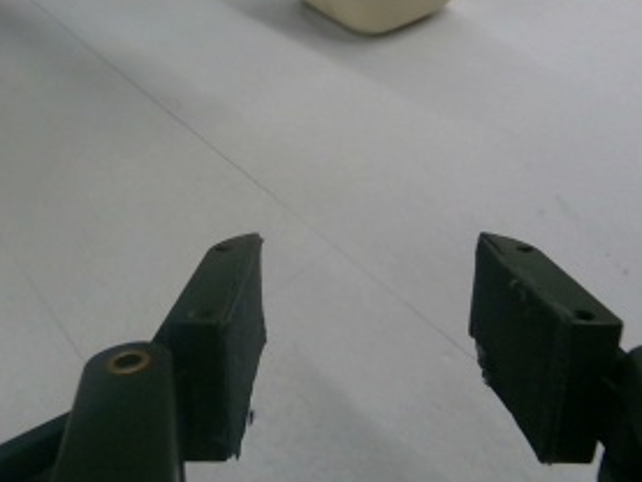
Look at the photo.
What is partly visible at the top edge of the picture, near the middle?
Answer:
A cream-coloured object with rounded corners
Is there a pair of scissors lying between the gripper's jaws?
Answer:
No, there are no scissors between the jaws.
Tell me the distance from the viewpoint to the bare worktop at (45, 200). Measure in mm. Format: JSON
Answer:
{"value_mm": 207}
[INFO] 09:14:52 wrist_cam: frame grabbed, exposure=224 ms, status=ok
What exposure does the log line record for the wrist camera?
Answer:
The log line records an exposure of 224 ms.
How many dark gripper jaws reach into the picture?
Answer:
Two jaws
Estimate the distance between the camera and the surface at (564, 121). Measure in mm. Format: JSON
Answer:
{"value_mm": 243}
